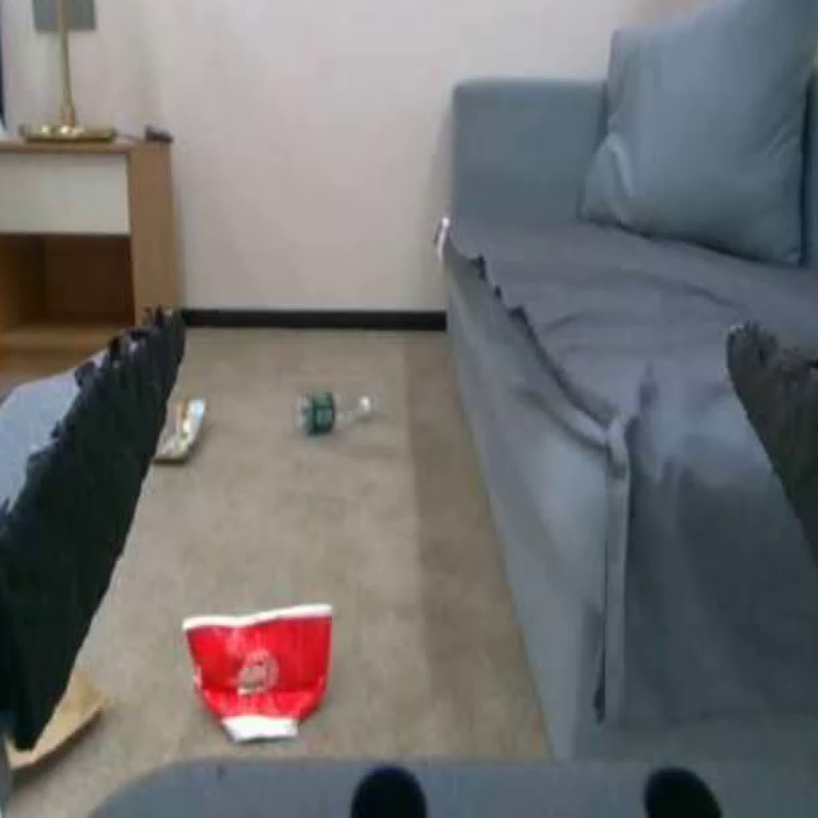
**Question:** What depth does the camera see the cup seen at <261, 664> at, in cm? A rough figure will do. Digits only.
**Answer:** 74

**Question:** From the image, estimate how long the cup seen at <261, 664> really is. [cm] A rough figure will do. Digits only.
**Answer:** 15

